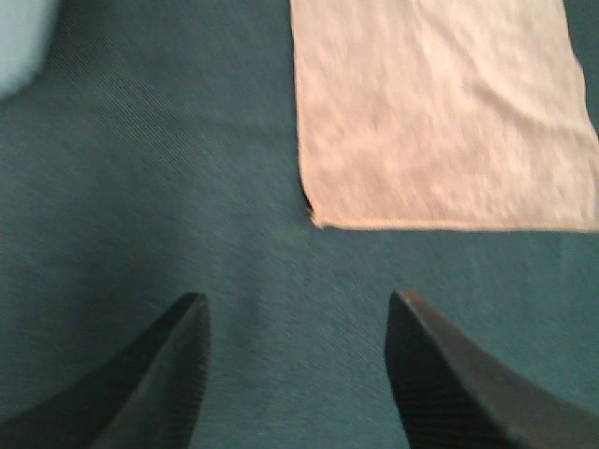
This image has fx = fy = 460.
The spot at <362, 386> lies at roughly 30.0cm from the camera.
The scene depth at the spot at <211, 262> is 27.5cm.
Of the spot at <465, 96> and the spot at <307, 209>, the camera is closer to the spot at <307, 209>.
From the viewpoint of this photo, the spot at <141, 320> is 25.1cm away.
The photo places the spot at <471, 31> at a depth of 43.2cm.
The distance from the camera to the spot at <234, 289> is 27.7cm.
The estimated distance from the spot at <234, 289> to the spot at <471, 31> is 32.9cm.
